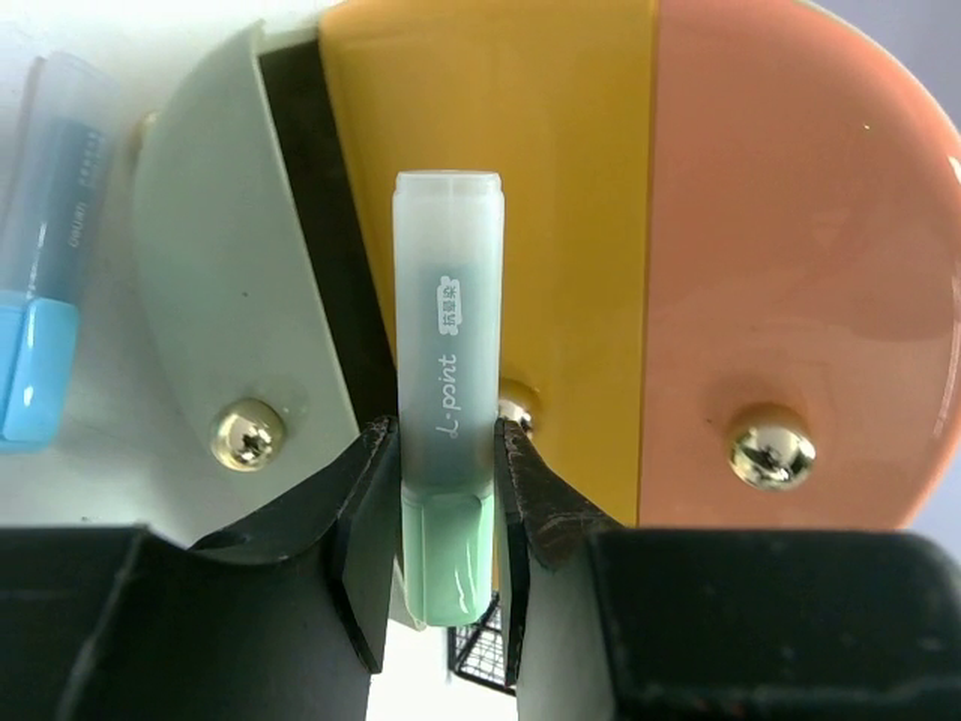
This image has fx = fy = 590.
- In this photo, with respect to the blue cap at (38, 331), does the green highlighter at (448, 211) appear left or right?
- right
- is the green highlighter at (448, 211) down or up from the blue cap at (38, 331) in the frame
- up
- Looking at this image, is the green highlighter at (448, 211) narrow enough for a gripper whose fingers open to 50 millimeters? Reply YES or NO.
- YES
